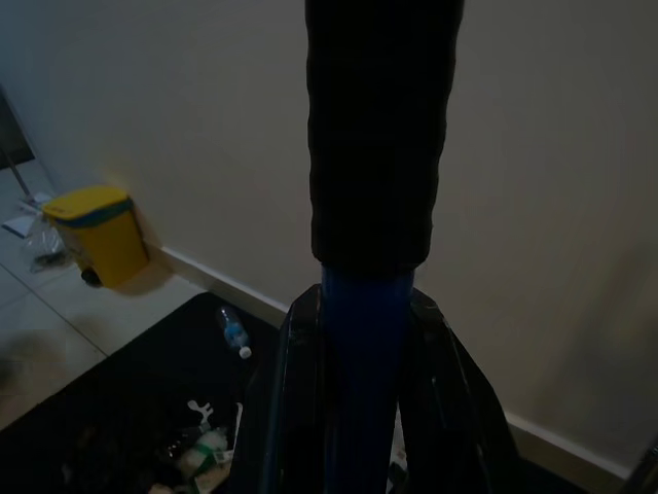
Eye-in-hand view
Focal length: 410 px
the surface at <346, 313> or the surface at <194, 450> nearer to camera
the surface at <346, 313>
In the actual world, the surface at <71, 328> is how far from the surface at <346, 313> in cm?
approximately 124.3 cm
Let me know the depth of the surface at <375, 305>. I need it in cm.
approximately 7.1 cm
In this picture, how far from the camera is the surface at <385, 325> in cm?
approximately 7.3 cm
